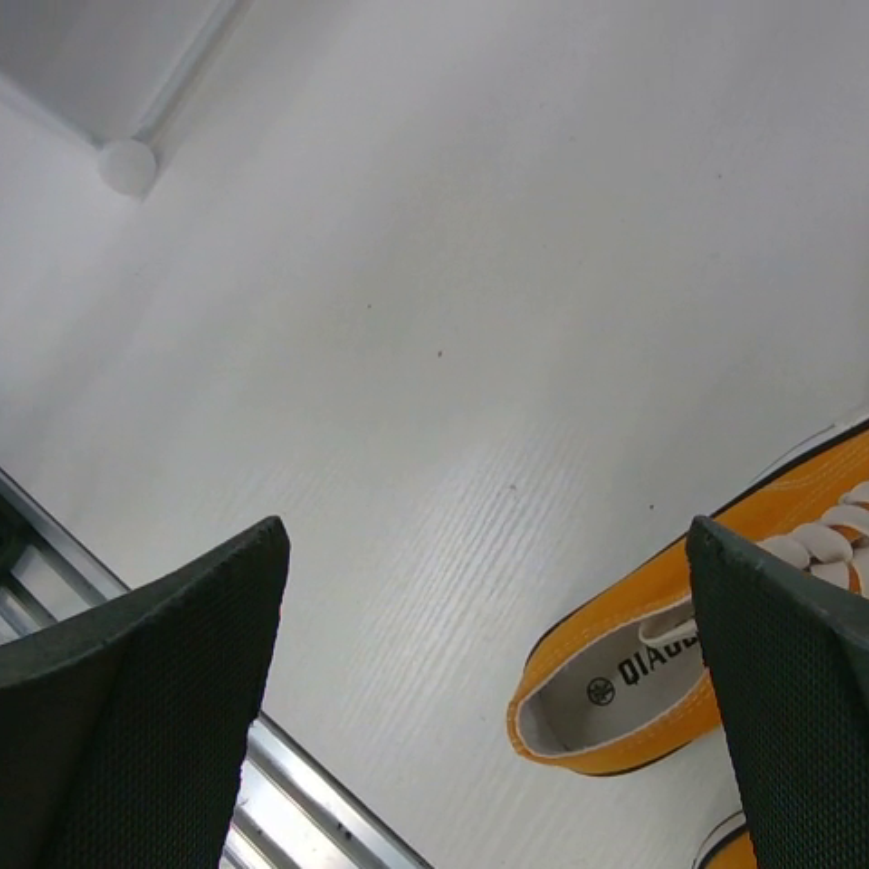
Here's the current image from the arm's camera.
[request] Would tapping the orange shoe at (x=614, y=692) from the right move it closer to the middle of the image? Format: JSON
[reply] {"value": "yes"}
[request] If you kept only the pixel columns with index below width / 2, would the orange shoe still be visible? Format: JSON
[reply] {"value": "no"}
